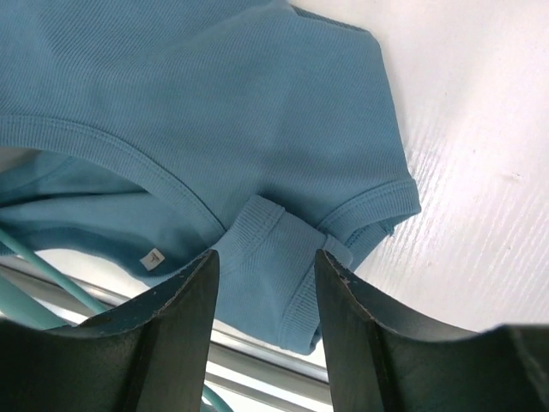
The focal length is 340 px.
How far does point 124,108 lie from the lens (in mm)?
191

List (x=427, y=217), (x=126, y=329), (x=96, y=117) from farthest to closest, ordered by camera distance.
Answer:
(x=427, y=217), (x=96, y=117), (x=126, y=329)

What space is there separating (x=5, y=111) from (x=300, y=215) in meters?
0.179

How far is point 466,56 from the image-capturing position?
0.632 ft

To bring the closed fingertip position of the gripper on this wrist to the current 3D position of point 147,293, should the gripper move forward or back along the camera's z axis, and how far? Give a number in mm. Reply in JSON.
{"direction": "back", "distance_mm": 56}

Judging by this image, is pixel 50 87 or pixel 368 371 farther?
pixel 50 87

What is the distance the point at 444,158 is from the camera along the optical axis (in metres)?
0.207

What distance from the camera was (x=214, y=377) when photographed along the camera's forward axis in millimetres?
268

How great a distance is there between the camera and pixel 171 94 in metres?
0.189

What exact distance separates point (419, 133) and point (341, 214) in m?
0.070

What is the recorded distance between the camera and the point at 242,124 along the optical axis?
19.4 centimetres

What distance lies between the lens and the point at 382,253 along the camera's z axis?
0.226 metres

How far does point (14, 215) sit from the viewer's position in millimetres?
219

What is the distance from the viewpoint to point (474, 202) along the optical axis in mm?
211

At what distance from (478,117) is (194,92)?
16.8cm

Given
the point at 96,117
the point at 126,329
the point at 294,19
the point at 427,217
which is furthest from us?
the point at 427,217

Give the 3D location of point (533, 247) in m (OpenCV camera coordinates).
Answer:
(0.166, 0.025, 0.212)

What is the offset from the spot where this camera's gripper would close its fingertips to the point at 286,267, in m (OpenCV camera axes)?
(0.010, 0.012, 0.035)

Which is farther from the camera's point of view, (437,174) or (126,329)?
(437,174)

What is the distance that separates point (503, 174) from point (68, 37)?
0.263 metres

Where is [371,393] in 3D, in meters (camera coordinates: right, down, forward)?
(0.020, 0.038, 0.068)

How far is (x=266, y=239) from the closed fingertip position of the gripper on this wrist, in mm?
37

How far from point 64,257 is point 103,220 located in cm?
6.5

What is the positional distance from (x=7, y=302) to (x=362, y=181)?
17.4 centimetres

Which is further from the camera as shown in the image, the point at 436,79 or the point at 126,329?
the point at 436,79

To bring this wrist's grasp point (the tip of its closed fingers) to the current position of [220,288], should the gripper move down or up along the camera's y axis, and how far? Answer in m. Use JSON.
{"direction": "down", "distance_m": 0.030}

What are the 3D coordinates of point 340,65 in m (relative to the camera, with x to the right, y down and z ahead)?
(0.036, -0.077, 0.179)
